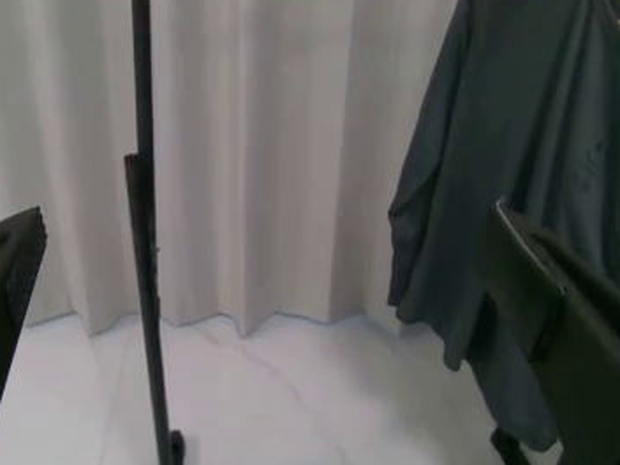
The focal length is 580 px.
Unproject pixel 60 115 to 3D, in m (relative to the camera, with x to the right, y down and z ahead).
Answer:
(-0.574, -0.272, 1.254)

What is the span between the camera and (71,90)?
1.25 m

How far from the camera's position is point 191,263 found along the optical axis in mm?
1523

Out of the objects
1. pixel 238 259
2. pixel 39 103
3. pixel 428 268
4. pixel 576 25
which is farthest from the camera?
pixel 238 259

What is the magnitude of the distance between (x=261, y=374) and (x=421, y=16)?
0.93 m

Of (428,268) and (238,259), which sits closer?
(428,268)

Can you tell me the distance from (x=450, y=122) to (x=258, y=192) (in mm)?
623

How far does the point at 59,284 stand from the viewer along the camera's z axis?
150.8cm

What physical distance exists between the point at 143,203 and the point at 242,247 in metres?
0.77

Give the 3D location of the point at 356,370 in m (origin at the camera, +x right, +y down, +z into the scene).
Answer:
(0.115, 0.356, 1.503)

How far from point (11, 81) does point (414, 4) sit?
919 mm

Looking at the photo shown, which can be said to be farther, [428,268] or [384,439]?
[384,439]

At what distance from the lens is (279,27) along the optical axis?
127.8 centimetres

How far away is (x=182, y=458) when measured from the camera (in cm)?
117.2

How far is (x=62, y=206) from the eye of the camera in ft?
4.50

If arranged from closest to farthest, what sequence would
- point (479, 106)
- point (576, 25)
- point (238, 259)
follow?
1. point (576, 25)
2. point (479, 106)
3. point (238, 259)

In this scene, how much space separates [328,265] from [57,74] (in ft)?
2.74

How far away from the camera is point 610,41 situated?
72.5 cm

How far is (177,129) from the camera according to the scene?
4.386ft

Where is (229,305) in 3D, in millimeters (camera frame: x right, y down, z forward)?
(-227, 207, 1596)

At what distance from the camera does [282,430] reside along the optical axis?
4.281 feet

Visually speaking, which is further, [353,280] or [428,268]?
[353,280]

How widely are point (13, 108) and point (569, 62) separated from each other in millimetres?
1122
